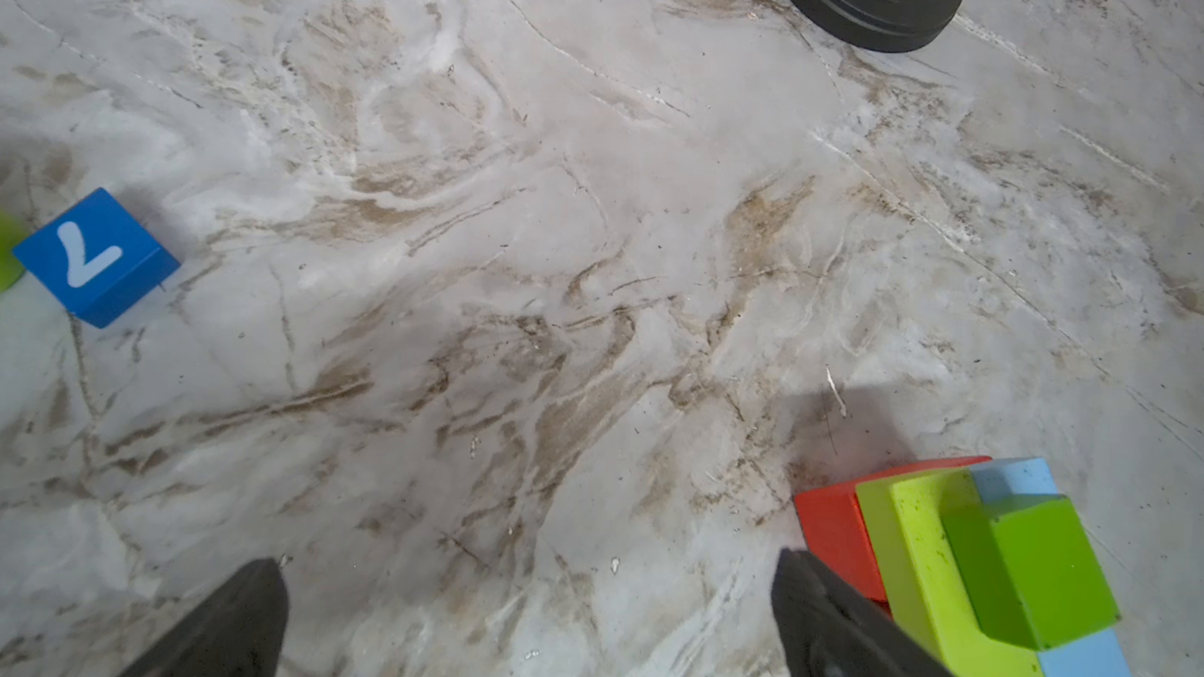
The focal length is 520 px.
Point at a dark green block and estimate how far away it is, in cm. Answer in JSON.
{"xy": [1023, 553], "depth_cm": 13.5}
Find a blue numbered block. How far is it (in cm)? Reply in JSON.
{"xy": [96, 258], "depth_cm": 16.2}
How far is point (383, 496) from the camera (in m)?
0.168
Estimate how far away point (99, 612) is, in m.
0.146
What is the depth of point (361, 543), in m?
0.163
